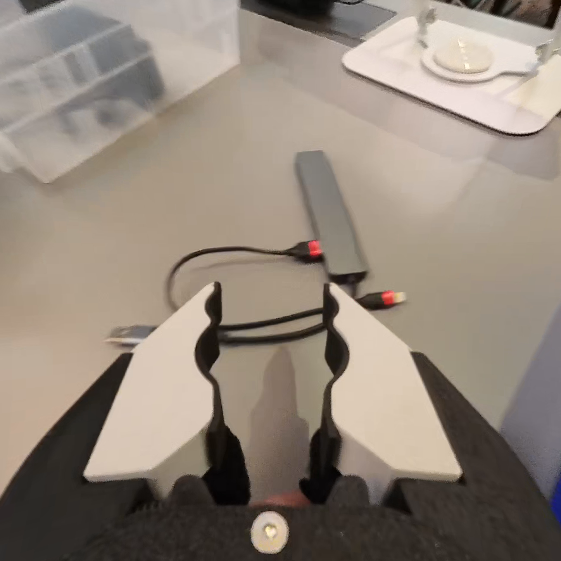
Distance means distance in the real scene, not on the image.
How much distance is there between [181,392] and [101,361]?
151mm

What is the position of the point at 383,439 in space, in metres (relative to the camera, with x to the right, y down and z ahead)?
(0.022, 0.035, 0.065)

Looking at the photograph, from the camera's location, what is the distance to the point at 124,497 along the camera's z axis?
0.174ft

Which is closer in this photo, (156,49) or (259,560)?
(259,560)

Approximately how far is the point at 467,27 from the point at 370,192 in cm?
33.2

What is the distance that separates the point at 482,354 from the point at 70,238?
0.312 meters

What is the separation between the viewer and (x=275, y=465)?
0.158 meters

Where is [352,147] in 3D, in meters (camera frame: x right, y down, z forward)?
(0.067, -0.123, 0.313)

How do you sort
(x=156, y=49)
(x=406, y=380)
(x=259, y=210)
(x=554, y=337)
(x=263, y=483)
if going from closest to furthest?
(x=406, y=380) < (x=263, y=483) < (x=554, y=337) < (x=259, y=210) < (x=156, y=49)

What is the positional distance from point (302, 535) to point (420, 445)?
33 millimetres

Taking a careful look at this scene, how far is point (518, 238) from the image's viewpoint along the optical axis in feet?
0.802

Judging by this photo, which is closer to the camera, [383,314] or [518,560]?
[518,560]

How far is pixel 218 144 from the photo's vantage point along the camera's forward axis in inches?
12.67

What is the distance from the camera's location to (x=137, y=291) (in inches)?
8.85

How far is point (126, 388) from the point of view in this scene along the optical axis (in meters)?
0.077

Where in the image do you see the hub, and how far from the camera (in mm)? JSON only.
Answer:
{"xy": [330, 211], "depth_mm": 251}

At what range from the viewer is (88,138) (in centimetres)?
30.5

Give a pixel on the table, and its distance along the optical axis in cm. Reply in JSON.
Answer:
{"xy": [64, 267], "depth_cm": 23.9}

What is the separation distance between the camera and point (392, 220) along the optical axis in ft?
0.847
